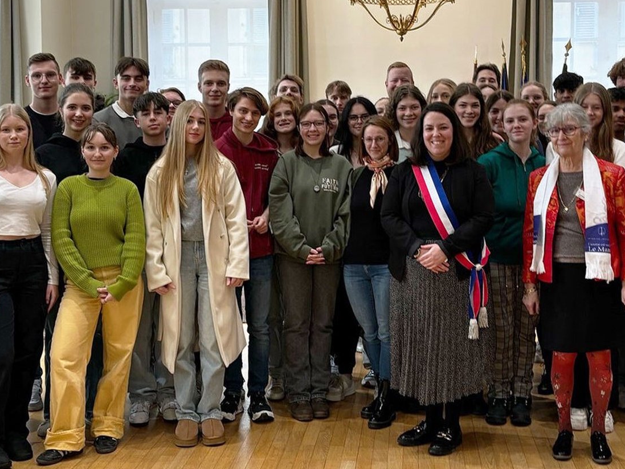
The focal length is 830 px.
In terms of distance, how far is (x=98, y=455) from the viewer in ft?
11.5

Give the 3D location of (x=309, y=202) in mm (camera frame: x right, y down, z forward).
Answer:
(-16, -154, 3926)

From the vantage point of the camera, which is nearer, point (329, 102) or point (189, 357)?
point (189, 357)

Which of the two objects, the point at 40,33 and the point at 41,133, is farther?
the point at 40,33

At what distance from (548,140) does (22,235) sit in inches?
109

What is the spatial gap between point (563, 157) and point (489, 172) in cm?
44

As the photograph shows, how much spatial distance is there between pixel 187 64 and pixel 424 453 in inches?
237

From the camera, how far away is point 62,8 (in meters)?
8.19

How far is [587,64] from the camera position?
828cm

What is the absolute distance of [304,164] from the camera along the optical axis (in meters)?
3.96

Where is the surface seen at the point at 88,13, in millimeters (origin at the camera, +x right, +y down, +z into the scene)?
(-2283, -2249, 8427)

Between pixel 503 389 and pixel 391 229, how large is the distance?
1059 mm

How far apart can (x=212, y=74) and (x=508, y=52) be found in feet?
15.3

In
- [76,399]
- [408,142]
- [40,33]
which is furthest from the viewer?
[40,33]

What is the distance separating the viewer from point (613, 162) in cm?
382

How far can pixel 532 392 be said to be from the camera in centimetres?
444

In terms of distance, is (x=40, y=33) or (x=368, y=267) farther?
(x=40, y=33)

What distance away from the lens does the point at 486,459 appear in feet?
11.3

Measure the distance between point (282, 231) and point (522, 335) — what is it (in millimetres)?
1235

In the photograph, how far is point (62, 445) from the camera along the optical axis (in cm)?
344

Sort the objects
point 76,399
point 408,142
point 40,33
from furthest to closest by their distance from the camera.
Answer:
point 40,33 → point 408,142 → point 76,399

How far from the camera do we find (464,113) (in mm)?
4009

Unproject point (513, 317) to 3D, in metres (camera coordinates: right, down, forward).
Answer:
(0.95, 0.39, 3.93)
